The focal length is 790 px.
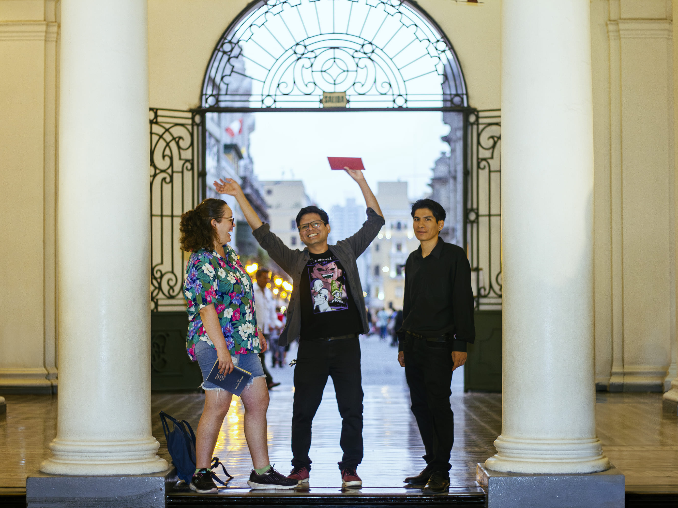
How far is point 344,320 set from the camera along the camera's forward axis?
5.29 meters

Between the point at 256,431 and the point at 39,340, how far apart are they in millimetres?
6562

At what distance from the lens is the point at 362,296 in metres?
5.31

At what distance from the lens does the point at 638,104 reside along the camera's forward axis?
10.6 m

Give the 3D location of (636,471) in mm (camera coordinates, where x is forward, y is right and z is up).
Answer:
(5546, 2085, -1524)

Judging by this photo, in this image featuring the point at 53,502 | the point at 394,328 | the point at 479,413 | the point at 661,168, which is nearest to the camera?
the point at 53,502

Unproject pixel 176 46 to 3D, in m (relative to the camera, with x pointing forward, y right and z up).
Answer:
(11.40, -2.34, 3.00)

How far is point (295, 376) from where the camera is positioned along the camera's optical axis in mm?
5354

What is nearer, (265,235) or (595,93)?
(265,235)

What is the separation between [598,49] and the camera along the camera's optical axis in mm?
10761

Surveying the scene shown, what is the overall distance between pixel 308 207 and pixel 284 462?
2.07 m

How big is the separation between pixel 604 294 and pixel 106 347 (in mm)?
7613

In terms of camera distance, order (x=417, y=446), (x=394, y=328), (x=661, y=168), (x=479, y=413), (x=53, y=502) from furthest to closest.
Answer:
(x=394, y=328), (x=661, y=168), (x=479, y=413), (x=417, y=446), (x=53, y=502)

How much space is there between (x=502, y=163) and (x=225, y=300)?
201cm

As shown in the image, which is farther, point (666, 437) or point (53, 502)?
point (666, 437)

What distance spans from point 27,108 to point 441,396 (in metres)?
7.93

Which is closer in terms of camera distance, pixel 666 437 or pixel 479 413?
pixel 666 437

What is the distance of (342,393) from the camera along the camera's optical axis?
17.1 ft

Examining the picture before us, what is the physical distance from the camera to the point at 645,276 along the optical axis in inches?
413

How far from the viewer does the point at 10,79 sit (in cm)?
1072

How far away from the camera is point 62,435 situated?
4979 millimetres

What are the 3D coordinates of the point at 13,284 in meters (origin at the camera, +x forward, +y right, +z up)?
(10.61, -4.38, -0.41)

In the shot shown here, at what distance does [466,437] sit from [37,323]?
248 inches
